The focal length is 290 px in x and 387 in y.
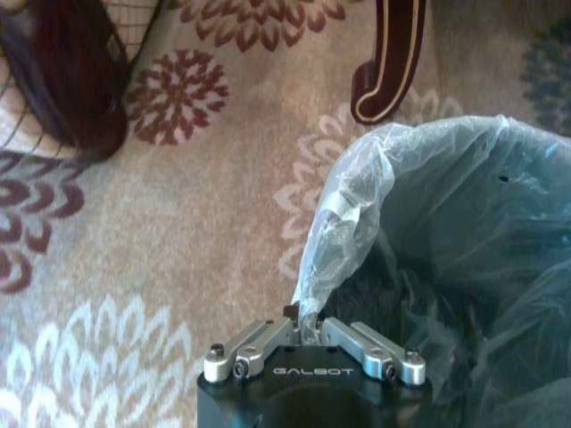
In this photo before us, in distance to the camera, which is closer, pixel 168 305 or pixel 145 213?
pixel 168 305

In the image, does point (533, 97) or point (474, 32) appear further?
point (474, 32)

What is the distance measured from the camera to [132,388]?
407 millimetres

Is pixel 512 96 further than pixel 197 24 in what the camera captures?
No

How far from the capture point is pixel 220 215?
19.92 inches

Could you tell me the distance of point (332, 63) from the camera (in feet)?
2.12

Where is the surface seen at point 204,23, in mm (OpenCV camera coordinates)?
(-215, -367, 735)

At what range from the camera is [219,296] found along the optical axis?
450mm

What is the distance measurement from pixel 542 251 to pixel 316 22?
2.128 ft

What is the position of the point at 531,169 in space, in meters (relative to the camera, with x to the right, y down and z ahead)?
(0.167, -0.024, 0.198)

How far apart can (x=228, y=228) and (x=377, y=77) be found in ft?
1.10

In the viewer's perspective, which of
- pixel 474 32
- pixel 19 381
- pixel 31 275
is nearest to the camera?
pixel 19 381

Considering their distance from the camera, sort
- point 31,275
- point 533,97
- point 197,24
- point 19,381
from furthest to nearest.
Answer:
1. point 197,24
2. point 533,97
3. point 31,275
4. point 19,381

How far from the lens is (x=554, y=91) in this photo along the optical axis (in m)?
0.56

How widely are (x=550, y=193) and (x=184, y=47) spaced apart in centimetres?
72.4

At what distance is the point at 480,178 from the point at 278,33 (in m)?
0.61

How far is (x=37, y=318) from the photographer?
1.479ft

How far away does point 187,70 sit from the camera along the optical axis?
664 millimetres

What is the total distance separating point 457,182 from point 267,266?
30.6 cm

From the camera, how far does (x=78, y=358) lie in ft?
1.39

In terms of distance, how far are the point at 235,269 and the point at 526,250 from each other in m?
0.37

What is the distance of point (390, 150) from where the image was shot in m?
0.19

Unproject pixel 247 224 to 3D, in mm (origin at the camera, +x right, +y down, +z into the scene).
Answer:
(-71, 10, 496)
